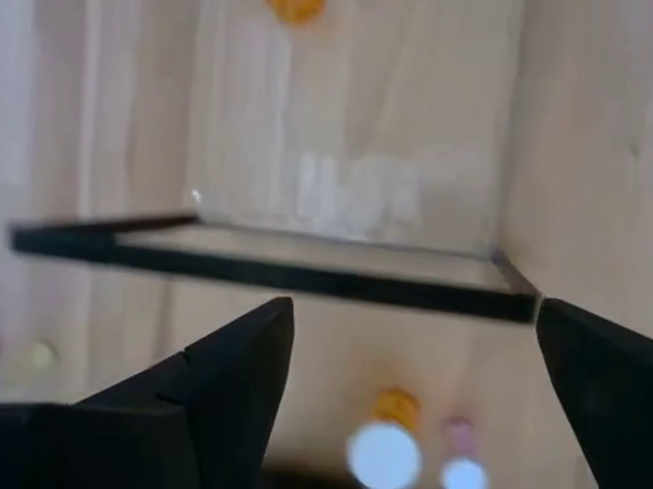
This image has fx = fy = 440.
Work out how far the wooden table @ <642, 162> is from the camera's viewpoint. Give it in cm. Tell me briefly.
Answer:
The depth of the wooden table @ <642, 162> is 28.0 cm.
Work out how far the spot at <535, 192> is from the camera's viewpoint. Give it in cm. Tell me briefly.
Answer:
The depth of the spot at <535, 192> is 29.8 cm.
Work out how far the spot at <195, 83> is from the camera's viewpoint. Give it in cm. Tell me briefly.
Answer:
The depth of the spot at <195, 83> is 35.1 cm.
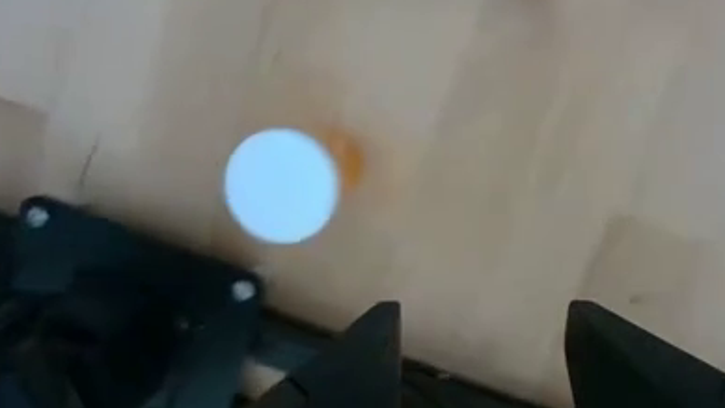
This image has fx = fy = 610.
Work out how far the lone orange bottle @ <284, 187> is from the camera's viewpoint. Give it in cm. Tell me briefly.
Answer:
The depth of the lone orange bottle @ <284, 187> is 23.8 cm.
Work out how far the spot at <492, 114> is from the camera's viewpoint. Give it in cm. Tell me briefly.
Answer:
The depth of the spot at <492, 114> is 28.5 cm.
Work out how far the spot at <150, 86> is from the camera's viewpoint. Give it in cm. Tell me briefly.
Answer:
The depth of the spot at <150, 86> is 31.1 cm.
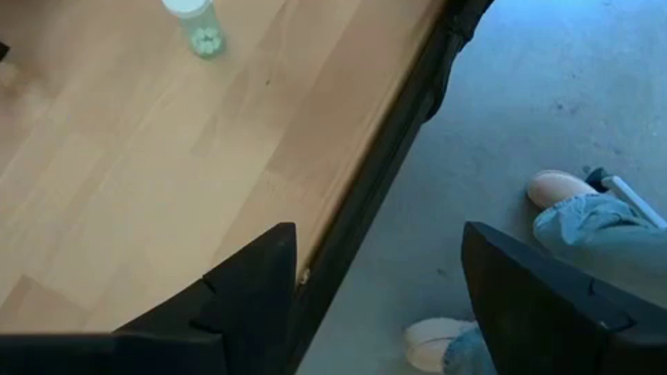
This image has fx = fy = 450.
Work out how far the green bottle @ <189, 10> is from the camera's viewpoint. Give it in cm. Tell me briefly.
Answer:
The depth of the green bottle @ <189, 10> is 23.9 cm.
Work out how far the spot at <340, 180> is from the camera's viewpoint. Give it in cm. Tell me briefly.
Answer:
The depth of the spot at <340, 180> is 29.4 cm.
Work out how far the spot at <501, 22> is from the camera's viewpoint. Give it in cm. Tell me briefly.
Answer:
The depth of the spot at <501, 22> is 121.7 cm.
